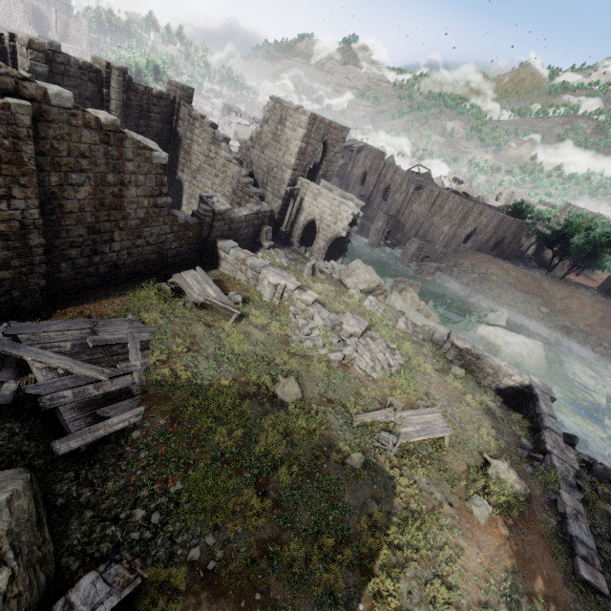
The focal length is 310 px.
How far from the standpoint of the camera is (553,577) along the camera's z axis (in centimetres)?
847

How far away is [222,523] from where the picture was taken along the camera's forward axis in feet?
23.7

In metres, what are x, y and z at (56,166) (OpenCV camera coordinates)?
(-7.91, -4.42, 9.72)

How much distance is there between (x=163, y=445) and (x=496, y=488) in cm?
1020

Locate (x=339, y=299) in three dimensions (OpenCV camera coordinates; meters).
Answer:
(2.18, -0.40, 19.67)

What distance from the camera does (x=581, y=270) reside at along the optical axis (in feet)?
177

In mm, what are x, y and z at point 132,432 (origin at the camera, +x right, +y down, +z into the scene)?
(-4755, 3497, 8383)

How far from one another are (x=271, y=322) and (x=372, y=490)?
27.3ft

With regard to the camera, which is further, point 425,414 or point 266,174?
point 266,174

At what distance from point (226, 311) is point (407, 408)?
29.6 feet

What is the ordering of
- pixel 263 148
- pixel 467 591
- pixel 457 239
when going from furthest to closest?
pixel 457 239
pixel 263 148
pixel 467 591

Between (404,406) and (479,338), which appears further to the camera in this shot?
(479,338)

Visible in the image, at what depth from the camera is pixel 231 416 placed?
31.2 feet

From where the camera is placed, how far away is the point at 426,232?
45938 millimetres

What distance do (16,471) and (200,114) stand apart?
73.5 feet

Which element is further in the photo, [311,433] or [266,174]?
[266,174]

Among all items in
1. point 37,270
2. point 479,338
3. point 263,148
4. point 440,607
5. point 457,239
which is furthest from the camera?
point 457,239

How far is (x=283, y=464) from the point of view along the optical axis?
8953 mm

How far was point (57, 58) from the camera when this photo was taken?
607 inches

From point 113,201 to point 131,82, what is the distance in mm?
12101

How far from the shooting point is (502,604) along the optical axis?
24.7ft

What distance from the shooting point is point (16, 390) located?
812cm

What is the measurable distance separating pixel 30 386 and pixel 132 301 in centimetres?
618
